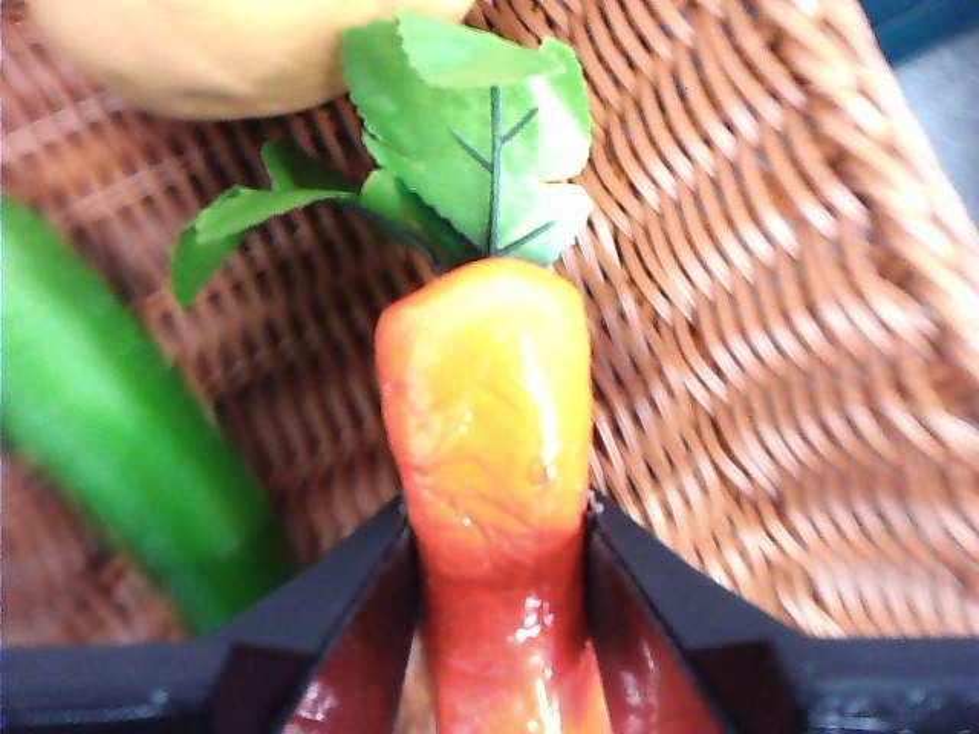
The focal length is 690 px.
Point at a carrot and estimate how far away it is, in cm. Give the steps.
Pixel: (484, 350)
Opposite edges: (407, 503), (584, 494)
Size in the image = √((584 - 407)² + (503 - 494)²) = 177 px
True size ≈ 2.4 cm
Distance = focal length · true size / size in the image = 690 · 2.4 / 177 = 9.4 cm
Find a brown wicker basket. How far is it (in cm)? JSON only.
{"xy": [773, 266], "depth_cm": 13.5}
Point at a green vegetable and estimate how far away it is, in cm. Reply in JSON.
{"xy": [97, 409], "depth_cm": 12.1}
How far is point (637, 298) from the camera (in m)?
0.161
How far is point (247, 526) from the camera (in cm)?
12.7
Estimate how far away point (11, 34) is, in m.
0.154
